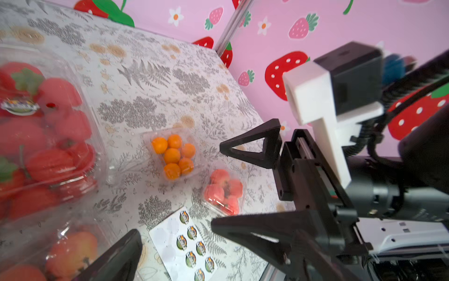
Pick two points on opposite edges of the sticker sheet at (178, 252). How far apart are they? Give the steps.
Real size ≈ 7.3 cm
Opposite edges: (162, 261), (203, 240)
Apparent size = √((203 − 162)² + (261 − 240)²) = 46 px
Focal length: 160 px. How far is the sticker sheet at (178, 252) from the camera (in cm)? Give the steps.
Depth = focal length × real size ÷ apparent size = 160 × 7.3 ÷ 46 = 25.4 cm
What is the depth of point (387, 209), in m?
0.132
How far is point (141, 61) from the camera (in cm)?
43.9
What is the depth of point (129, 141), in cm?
30.5
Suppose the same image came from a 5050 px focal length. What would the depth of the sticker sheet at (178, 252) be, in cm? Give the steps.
Depth = focal length × real size ÷ apparent size = 5050 × 7.3 ÷ 46 = 801.4 cm
